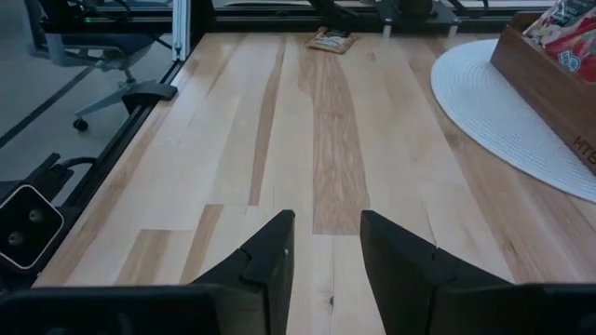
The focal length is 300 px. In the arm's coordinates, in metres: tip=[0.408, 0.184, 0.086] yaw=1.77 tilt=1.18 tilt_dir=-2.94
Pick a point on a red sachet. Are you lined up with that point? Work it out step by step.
Red sachet: at (572, 49)
Where the gripper would land, going straight down: (315, 324)
Gap right in the image ≈ 0.271 m
Gap up in the image ≈ 0.245 m
Image right, in the arm's axes = (cos(yaw), sin(yaw)) = (cos(1.77), sin(1.77)) = (-0.198, 0.980)
Image up, in the arm's axes = (-sin(yaw), cos(yaw)) = (-0.980, -0.198)
Move = gap right * image right + gap up * image up = 0.271 * (-0.198, 0.980) + 0.245 * (-0.980, -0.198) = (-0.294, 0.217) m
Target = tip + move = (0.408, 0.184) + (-0.294, 0.217) = (0.114, 0.401) m
Length of the move = sqrt((-0.294)^2 + 0.217^2) = 0.365 m
Lined up (within 0.02 m)? 0.365 >= 0.02, so no
